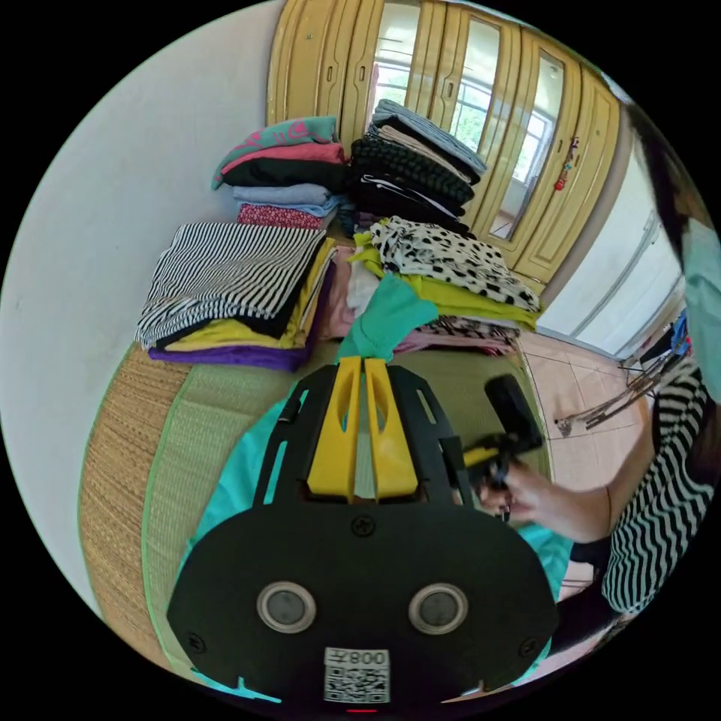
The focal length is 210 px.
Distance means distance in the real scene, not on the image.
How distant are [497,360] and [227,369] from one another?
807mm

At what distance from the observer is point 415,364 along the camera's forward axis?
0.57m

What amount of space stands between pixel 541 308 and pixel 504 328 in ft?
0.42

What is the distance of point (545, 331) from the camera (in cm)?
184.7

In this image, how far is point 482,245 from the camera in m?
0.55

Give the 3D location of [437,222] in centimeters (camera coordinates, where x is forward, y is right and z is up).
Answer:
(81.8, 35.1, 68.3)

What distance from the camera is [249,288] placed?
357mm

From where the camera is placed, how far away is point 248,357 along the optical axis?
1.479 feet

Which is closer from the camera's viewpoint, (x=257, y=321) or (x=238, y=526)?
(x=238, y=526)

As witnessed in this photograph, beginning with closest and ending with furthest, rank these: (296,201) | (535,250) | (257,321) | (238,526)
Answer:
1. (238,526)
2. (257,321)
3. (296,201)
4. (535,250)

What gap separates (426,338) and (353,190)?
795 millimetres

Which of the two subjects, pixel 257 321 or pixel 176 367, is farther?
pixel 176 367

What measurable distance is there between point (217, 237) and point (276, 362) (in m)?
0.46

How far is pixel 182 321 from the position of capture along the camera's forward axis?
13.79 inches

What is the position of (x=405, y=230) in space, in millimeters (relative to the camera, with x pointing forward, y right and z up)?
(456, 107, 342)

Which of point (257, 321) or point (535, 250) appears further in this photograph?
point (535, 250)

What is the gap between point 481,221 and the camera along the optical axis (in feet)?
3.93

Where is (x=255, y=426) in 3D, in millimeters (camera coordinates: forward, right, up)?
(409, -229, -123)

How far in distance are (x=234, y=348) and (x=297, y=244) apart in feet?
1.05

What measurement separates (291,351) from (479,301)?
0.46 m

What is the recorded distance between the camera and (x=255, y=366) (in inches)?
18.39

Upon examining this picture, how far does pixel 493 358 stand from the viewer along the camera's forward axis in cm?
61.0

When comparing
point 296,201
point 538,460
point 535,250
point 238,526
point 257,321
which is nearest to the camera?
point 238,526
